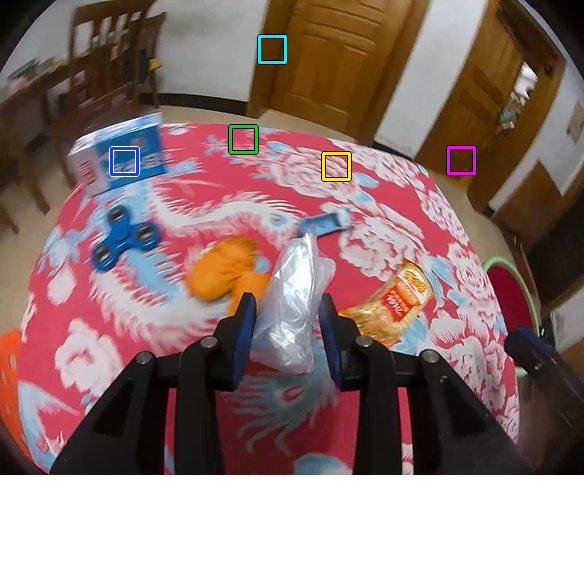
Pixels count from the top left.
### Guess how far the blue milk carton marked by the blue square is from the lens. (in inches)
7.1

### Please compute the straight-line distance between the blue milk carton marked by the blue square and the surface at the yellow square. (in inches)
10.5

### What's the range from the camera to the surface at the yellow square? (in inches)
11.6

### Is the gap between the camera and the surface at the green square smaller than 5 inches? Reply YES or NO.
NO

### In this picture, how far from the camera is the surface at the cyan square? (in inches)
47.0

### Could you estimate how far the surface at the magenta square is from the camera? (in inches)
65.4

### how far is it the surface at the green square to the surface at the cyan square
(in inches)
61.2

